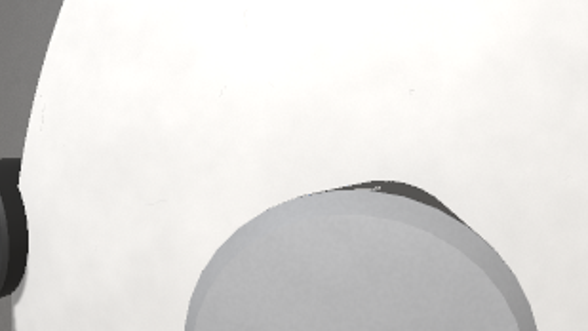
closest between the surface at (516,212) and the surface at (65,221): surface at (516,212)
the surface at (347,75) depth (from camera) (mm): 184
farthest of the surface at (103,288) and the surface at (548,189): surface at (103,288)
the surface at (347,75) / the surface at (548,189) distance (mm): 100
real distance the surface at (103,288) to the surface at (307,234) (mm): 186
